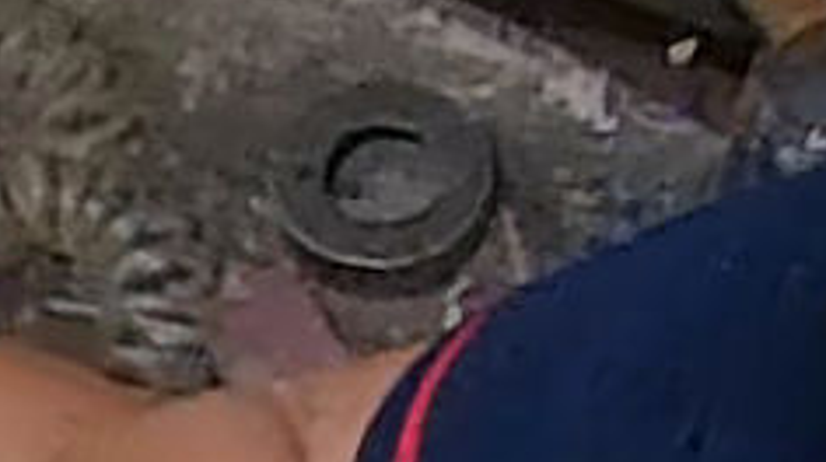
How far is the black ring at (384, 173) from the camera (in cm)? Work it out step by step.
Endpoints: (268, 187), (499, 187)
Real size ~ 11.6 cm
Size in pixels = 499 - 268 = 231 px
Focal length ~ 2080 px
Depth = focal length * real size / size in pixels = 2080 * 11.6 / 231 = 104.5 cm
